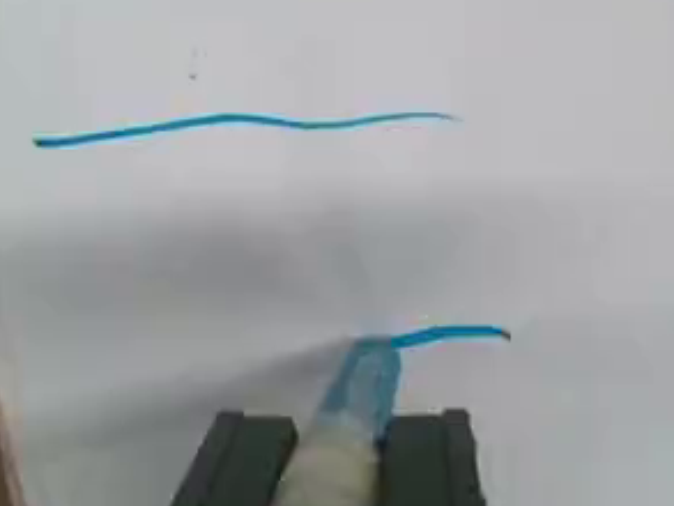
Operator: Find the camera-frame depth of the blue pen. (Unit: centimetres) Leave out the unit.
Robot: 12.2
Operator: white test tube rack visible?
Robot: no
